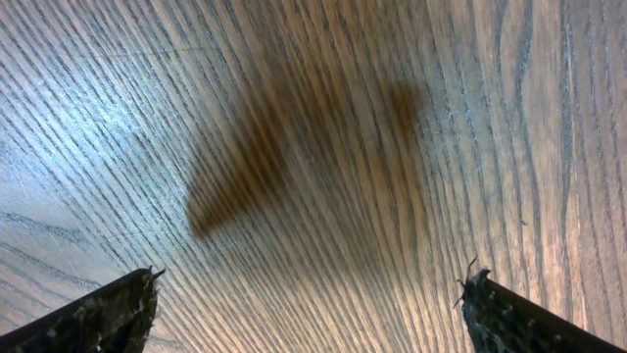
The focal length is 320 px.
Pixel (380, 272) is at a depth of 121 millimeters.
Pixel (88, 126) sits 95 millimeters from the camera.
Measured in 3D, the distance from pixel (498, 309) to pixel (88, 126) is 125 millimeters.
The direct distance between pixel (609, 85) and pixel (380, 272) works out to 94 millimeters.
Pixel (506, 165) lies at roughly 104 millimeters from the camera.
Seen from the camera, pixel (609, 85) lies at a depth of 95 millimeters.
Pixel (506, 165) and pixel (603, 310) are 89 millimeters apart.
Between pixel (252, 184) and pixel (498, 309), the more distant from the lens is pixel (252, 184).
